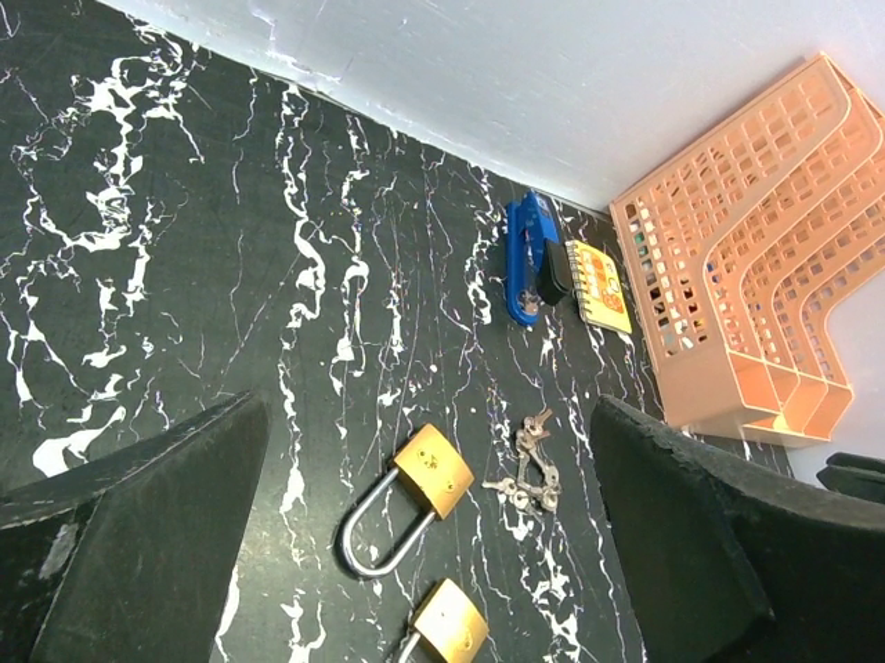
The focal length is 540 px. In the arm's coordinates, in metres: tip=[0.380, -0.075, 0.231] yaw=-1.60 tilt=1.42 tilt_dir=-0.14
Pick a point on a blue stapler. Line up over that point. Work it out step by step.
Blue stapler: at (539, 272)
Spot straight below the gripper: (205, 522)
Gap right in the image ≈ 0.245 m
Gap up in the image ≈ 0.247 m
Image right, in the arm's axes = (cos(yaw), sin(yaw)) = (cos(-1.60), sin(-1.60)) = (-0.029, -1.000)
Image up, in the arm's axes = (-sin(yaw), cos(yaw)) = (1.000, -0.029)
Move = gap right × image right + gap up × image up = 0.245 × (-0.029, -1.000) + 0.247 × (1.000, -0.029) = (0.240, -0.252) m
Goal = tip + move = (0.380, -0.075) + (0.240, -0.252) = (0.620, -0.327) m
Length of the move = √(0.240² + (-0.252)²) = 0.348 m
Lined up before moving (within 0.02 m)? 0.348 ≥ 0.02, so no
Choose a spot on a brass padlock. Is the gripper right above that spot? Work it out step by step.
Brass padlock: at (434, 473)
Spot straight below the gripper: (205, 522)
Gap right in the image ≈ 0.145 m
Gap up in the image ≈ 0.047 m
Image right, in the arm's axes = (cos(yaw), sin(yaw)) = (cos(-1.60), sin(-1.60)) = (-0.029, -1.000)
Image up, in the arm's axes = (-sin(yaw), cos(yaw)) = (1.000, -0.029)
Move = gap right × image right + gap up × image up = 0.145 × (-0.029, -1.000) + 0.047 × (1.000, -0.029) = (0.043, -0.146) m
Goal = tip + move = (0.380, -0.075) + (0.043, -0.146) = (0.423, -0.221) m
Length of the move = √(0.043² + (-0.146)²) = 0.152 m
Lined up (within 0.02 m)? 0.152 ≥ 0.02, so no
